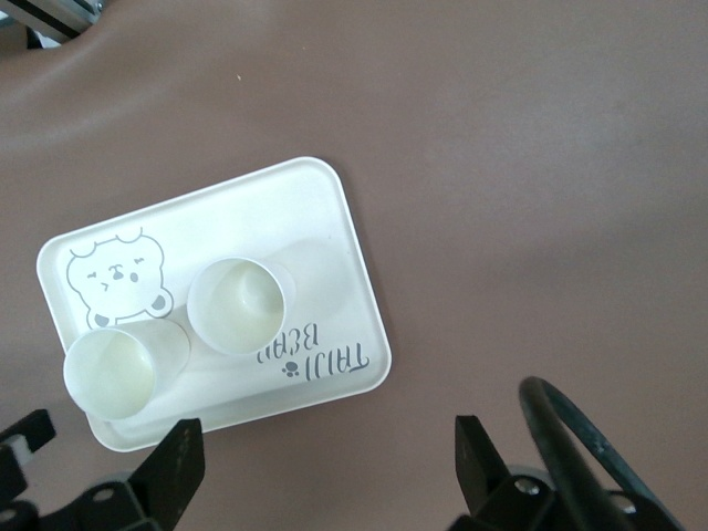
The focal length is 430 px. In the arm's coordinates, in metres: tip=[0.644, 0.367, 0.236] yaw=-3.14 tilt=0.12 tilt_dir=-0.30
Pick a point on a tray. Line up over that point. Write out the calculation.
Tray: at (332, 221)
Going straight down, the gripper lands at: (371, 311)
Gap right in the image ≈ -0.035 m
Gap up in the image ≈ 0.083 m
Image right, in the arm's axes = (cos(yaw), sin(yaw)) = (cos(-3.14), sin(-3.14)) = (-1.000, -0.002)
Image up, in the arm's axes = (-sin(yaw), cos(yaw)) = (0.002, -1.000)
Move = gap right × image right + gap up × image up = -0.035 × (-1.000, -0.002) + 0.083 × (0.002, -1.000) = (0.035, -0.083) m
New position = tip + move = (0.644, 0.367) + (0.035, -0.083) = (0.679, 0.284) m
Length of the move = √(0.035² + (-0.083)²) = 0.090 m
Lined up to begin with (within 0.02 m)? 0.090 ≥ 0.02, so no
